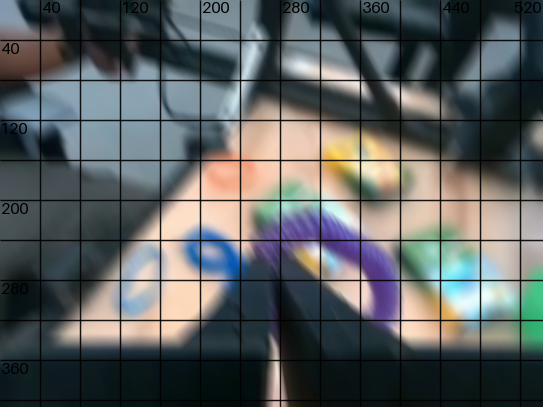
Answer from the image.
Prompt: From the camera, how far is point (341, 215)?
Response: 42.3 cm

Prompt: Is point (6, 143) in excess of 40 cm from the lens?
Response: yes

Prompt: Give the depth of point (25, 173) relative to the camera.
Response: 64.0 cm

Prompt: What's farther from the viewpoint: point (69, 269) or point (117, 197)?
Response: point (117, 197)

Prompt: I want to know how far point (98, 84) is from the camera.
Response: 198.4 cm

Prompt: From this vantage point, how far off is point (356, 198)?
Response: 48.5 cm

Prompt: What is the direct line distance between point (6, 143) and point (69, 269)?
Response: 55.4 cm

